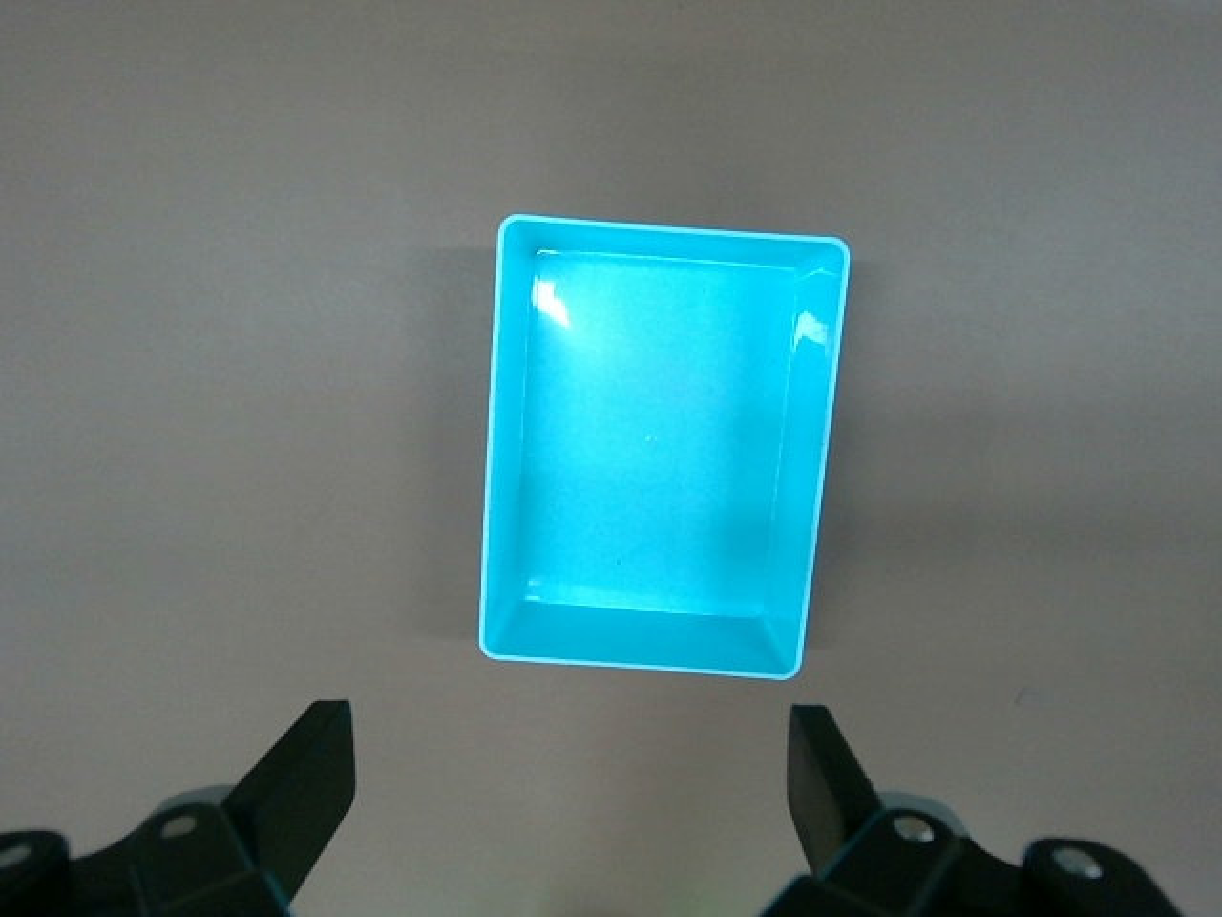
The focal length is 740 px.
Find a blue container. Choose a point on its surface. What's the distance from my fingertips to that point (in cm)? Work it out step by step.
Where the fingertips would meet: pixel (570, 746), depth ≈ 16.4 cm
Blue container: pixel (659, 415), depth ≈ 62.3 cm
Forward = object depth − fingertip depth = 62.3 − 16.4 = 45.9 cm
Right of the fingertips ≈ 4.6 cm
Down from the fingertips ≈ -10.5 cm
Total distance = √(forward² + right² + down²) = √(45.9² + 4.6² + (-10.5)²) = 47.3 cm
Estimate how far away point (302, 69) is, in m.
0.580
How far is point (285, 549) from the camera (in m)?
0.641
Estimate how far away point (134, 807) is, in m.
0.678
